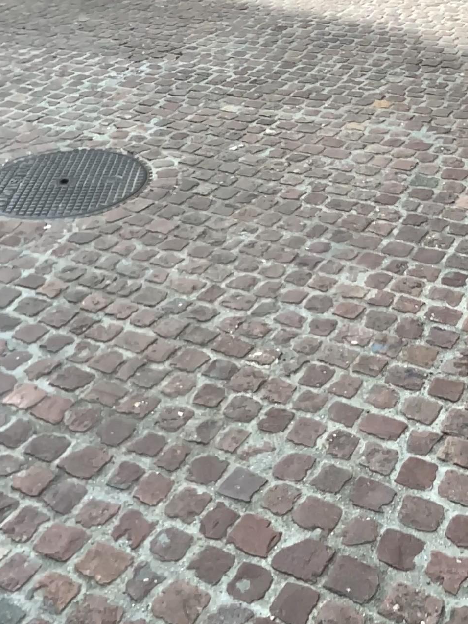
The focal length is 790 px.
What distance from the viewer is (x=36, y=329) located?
7.98 ft

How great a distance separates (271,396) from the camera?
6.87 ft

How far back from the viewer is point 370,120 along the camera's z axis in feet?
12.2

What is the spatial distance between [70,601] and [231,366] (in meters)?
0.82

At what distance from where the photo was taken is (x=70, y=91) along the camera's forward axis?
14.3ft

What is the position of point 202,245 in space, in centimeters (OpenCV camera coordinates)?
(-11, -24, 281)

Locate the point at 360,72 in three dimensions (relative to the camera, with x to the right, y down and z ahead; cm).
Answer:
(69, -131, 435)

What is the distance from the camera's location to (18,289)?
8.67 feet

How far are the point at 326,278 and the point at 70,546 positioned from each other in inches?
49.3

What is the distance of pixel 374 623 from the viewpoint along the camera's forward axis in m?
1.50

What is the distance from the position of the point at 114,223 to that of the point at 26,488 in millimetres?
1348

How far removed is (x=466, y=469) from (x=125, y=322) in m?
1.12

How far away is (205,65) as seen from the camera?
463 cm

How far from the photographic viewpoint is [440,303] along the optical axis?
7.92ft

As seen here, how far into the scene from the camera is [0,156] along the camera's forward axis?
3637mm

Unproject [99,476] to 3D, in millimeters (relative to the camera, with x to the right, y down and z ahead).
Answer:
(-322, 395, 1891)

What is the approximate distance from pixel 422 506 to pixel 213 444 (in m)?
0.53

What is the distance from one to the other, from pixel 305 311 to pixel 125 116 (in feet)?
6.49
